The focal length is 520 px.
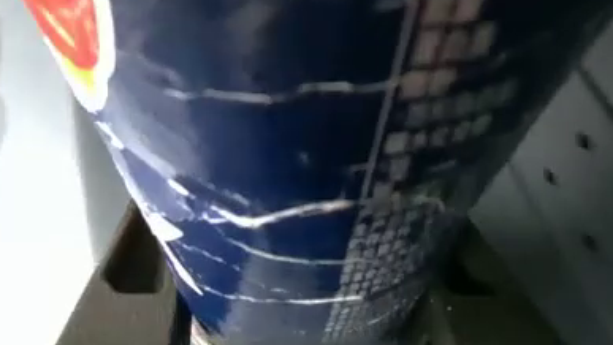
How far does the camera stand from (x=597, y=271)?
0.626 ft

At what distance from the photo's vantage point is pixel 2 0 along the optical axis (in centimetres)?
25.5

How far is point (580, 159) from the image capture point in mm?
184

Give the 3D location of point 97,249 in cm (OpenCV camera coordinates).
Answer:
(-8.2, 3.0, 19.7)

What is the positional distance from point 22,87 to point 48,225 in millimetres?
74

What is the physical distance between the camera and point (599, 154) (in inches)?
6.89

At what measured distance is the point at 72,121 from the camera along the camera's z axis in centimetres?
22.4

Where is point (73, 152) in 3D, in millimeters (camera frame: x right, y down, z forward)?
(-102, -9, 217)

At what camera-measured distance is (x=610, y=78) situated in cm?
16.3

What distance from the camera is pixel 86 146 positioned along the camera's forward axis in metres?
0.217

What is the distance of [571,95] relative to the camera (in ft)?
0.589

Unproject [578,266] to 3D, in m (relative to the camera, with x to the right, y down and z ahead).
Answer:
(0.097, 0.033, 0.198)

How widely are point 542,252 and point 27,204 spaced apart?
20.3 cm

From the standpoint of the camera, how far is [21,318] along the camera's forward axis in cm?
18.4
